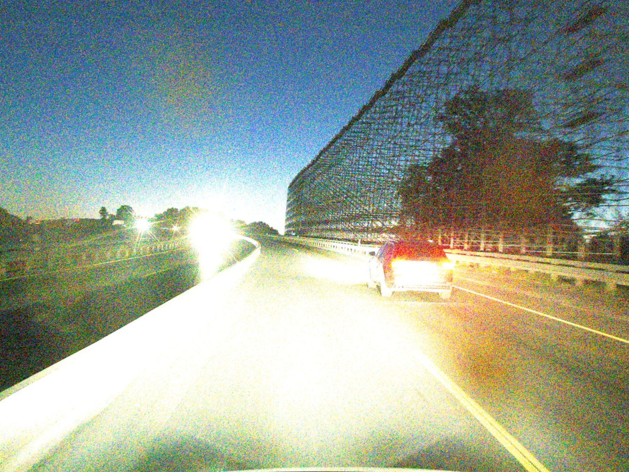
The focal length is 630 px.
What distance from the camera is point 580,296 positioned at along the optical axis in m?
18.3

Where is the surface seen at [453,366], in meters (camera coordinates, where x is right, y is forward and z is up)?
(1.71, 7.80, -1.53)

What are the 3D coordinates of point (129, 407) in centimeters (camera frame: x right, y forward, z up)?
(-167, 574, -147)

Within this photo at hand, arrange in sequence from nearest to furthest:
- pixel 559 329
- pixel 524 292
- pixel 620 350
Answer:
pixel 620 350
pixel 559 329
pixel 524 292

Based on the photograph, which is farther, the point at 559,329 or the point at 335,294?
the point at 335,294

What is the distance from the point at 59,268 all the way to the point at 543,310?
18505mm

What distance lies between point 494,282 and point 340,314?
11.7m

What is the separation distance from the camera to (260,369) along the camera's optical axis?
739cm

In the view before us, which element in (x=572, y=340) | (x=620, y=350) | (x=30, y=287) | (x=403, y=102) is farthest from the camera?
(x=403, y=102)

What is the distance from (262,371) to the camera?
7.33m

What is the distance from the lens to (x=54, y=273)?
22.3m

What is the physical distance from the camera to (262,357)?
8.09m

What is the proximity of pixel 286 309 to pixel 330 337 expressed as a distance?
135 inches

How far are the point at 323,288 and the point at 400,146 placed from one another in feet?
127

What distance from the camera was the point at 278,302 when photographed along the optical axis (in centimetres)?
1466

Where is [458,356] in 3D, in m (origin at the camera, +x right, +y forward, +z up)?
(1.91, 8.44, -1.53)

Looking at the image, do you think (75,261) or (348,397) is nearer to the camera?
(348,397)

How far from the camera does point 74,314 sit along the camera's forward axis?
39.2 ft

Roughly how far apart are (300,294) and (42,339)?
27.0ft

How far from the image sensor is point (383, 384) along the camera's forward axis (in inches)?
265

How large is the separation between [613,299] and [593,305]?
7.18 ft

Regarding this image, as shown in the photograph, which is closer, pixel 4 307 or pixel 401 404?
pixel 401 404

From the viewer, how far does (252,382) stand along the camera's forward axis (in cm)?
675
